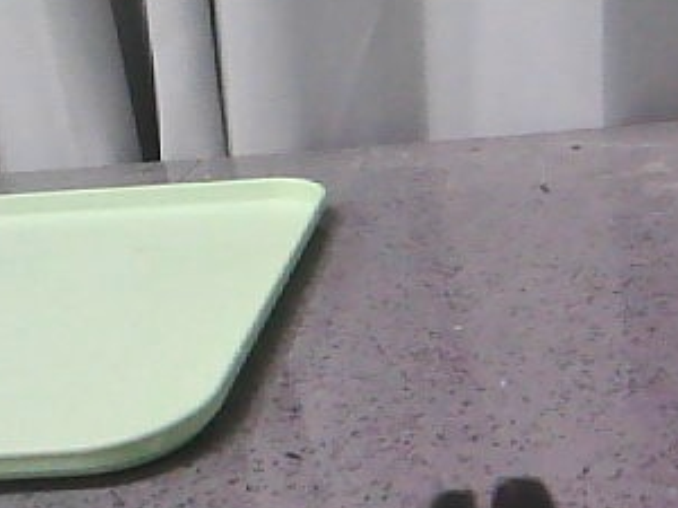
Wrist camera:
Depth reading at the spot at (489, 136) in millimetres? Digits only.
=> 657
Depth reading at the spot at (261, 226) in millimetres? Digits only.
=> 539
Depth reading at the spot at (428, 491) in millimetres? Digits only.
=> 307
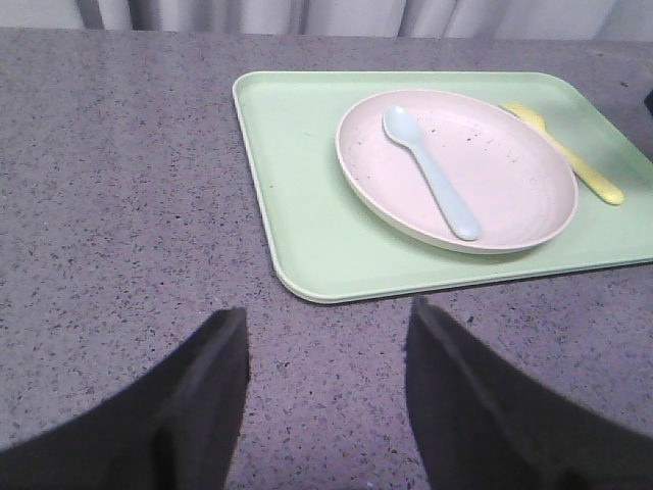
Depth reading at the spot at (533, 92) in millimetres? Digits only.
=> 564
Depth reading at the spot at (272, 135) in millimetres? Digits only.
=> 438
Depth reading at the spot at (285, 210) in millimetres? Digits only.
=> 376
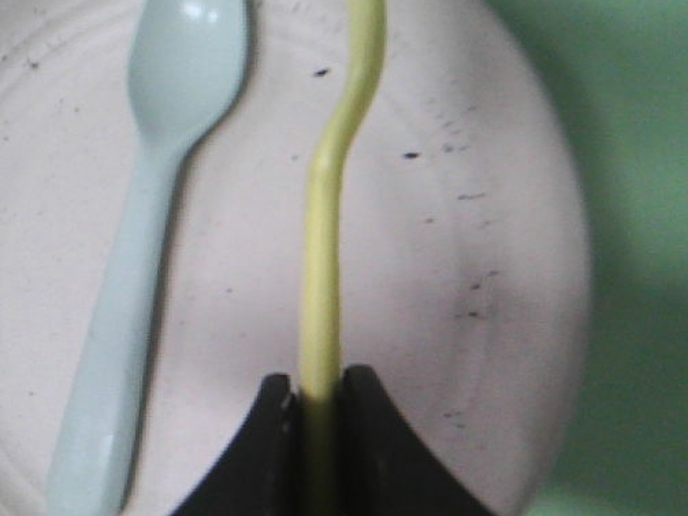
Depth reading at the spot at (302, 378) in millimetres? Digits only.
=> 108
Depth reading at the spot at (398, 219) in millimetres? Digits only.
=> 177
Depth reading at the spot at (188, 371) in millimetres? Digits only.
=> 180
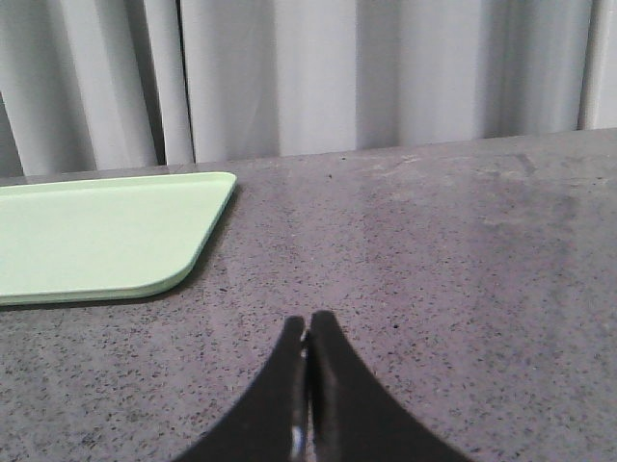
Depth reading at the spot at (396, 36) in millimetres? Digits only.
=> 612
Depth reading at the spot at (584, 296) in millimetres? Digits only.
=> 290
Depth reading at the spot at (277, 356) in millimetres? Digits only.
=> 91
